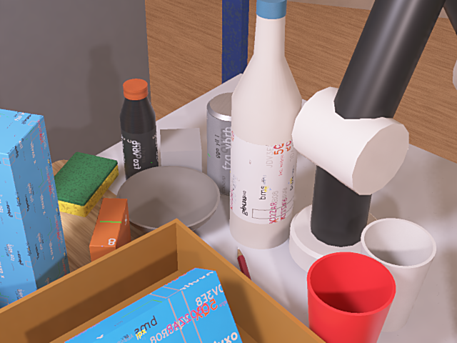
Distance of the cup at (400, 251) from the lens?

around 74.3 cm

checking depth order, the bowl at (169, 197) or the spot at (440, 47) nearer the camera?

the bowl at (169, 197)

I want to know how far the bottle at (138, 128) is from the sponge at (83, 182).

around 10.1 cm

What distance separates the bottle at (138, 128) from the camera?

around 87.9 cm

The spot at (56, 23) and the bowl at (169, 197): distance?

around 41.9 cm

